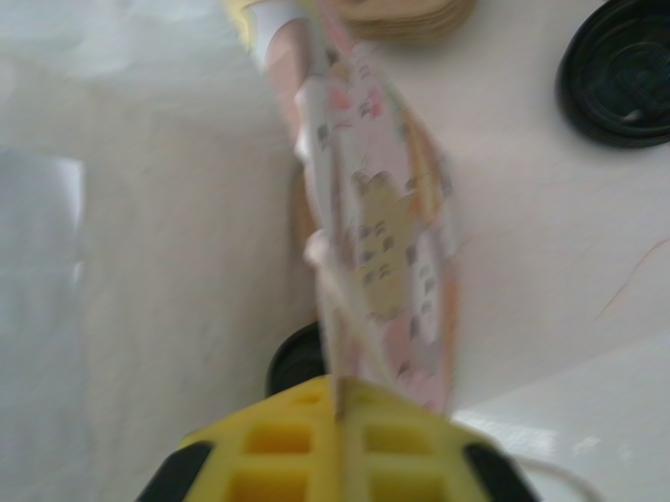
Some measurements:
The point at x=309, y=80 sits eight centimetres from the camera.
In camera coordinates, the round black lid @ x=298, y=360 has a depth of twenty-three centimetres.
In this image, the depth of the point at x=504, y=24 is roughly thirty centimetres.
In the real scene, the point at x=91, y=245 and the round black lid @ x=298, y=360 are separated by twelve centimetres, point to point.
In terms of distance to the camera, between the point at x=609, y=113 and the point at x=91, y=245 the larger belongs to the point at x=609, y=113.
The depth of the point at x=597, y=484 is twenty-nine centimetres.
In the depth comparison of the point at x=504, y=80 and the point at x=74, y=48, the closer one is the point at x=74, y=48.
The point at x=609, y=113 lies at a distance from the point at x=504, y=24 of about ten centimetres.
